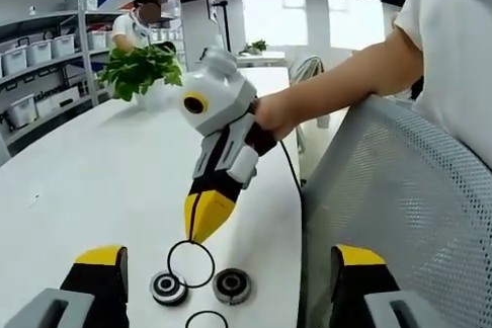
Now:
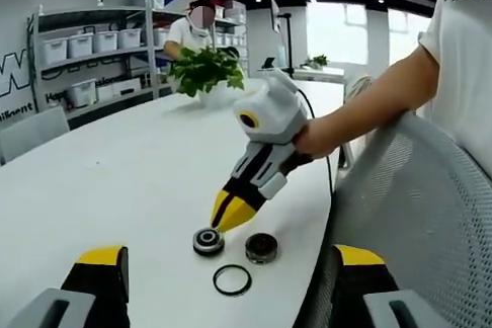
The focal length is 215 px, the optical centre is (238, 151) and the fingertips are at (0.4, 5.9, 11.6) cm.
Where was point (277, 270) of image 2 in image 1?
[257, 308]
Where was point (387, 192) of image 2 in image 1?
[368, 191]
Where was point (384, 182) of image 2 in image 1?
[363, 181]
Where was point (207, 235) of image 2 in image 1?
[165, 282]
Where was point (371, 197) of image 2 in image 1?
[351, 201]
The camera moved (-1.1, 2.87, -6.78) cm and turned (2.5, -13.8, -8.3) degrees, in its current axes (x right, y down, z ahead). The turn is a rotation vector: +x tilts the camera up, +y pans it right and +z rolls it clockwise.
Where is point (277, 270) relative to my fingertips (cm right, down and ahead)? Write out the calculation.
Same point in image 1: (257, 308)
Lens distortion: too large to triangulate
Depth by eye ≈ 23.6 cm
Right of the camera ≈ 5.0 cm
Down from the camera ≈ 14.9 cm
From the fingertips = (right, down, depth) - fingertips = (5.0, 14.9, 23.6) - (0.4, 5.9, 11.6) = (4.6, 9.0, 12.0) cm
Would the fingertips close on that exact spot? no
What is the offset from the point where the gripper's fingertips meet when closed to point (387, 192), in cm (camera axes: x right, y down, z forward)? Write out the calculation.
Same point in image 1: (368, 191)
Lens distortion: too large to triangulate
Depth by eye ≈ 23.3 cm
Right of the camera ≈ 19.9 cm
Down from the camera ≈ 5.5 cm
From the fingertips = (right, down, depth) - fingertips = (19.9, 5.5, 23.3) - (0.4, 5.9, 11.6) = (19.5, -0.4, 11.7) cm
Would the fingertips close on that exact spot? no
